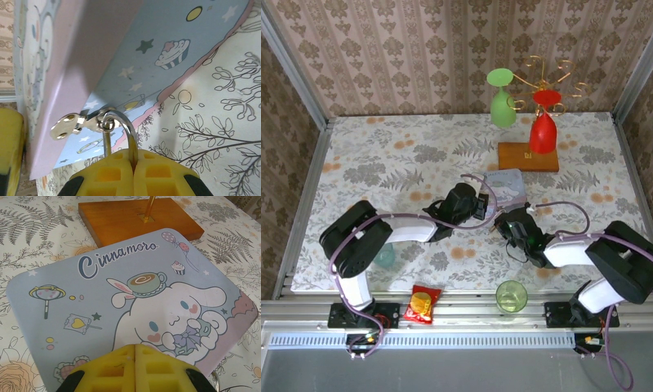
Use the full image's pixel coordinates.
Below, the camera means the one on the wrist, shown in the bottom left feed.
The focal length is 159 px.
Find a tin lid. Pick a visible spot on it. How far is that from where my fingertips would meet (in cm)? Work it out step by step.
Where the fingertips would meet: pixel (134, 352), depth ≈ 9.4 cm
Tin lid: pixel (102, 302), depth ≈ 11.9 cm
Forward = object depth − fingertip depth = 11.9 − 9.4 = 2.5 cm
Right of the fingertips ≈ -2.4 cm
Down from the fingertips ≈ -2.8 cm
Straight-line distance = √(forward² + right² + down²) = √(2.5² + (-2.4)² + (-2.8)²) = 4.5 cm
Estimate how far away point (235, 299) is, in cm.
14.3
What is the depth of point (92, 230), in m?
0.246
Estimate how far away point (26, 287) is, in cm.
11.4
